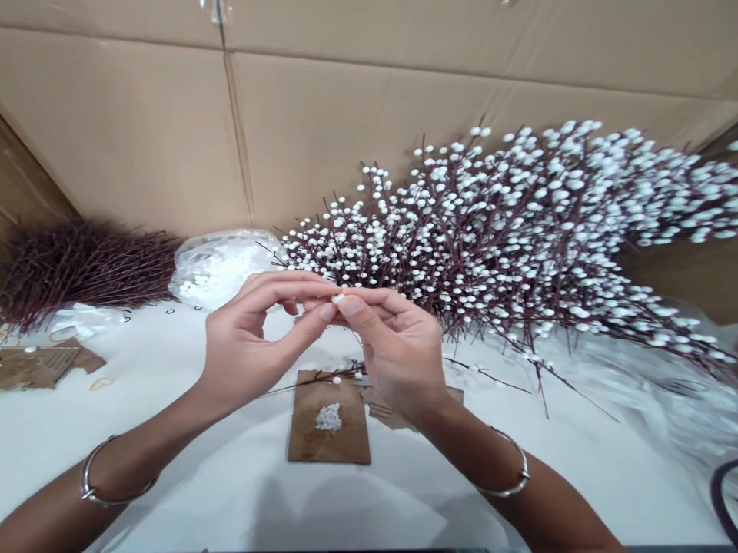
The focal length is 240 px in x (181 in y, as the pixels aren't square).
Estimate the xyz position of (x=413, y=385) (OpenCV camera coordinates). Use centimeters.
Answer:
(2.7, 9.1, 15.8)

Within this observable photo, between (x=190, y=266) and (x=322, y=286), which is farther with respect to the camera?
(x=190, y=266)

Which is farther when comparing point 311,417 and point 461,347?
point 461,347

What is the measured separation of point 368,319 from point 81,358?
45.6 centimetres

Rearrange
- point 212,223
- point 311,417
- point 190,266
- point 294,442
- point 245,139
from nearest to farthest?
1. point 294,442
2. point 311,417
3. point 245,139
4. point 190,266
5. point 212,223

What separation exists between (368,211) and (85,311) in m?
0.55

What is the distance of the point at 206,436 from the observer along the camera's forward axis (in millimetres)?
252

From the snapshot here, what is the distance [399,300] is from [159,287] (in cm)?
47.6

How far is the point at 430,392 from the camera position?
161mm

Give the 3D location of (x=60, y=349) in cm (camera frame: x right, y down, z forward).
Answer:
(-45.8, 14.6, 27.6)

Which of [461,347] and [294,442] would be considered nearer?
[294,442]

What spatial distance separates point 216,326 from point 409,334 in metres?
0.13

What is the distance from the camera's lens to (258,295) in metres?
0.14

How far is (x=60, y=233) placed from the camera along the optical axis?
1.067 feet

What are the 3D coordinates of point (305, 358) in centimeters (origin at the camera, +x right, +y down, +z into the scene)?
(-10.2, 17.7, 37.3)

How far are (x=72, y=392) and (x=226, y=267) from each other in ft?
1.03

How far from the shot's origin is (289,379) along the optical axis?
13.15 inches

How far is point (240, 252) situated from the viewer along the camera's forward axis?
0.43 m

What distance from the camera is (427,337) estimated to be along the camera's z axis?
0.18 meters

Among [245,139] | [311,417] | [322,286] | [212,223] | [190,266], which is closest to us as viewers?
[322,286]

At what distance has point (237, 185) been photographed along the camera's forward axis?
419 millimetres

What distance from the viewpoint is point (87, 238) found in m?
0.35

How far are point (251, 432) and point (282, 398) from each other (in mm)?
57
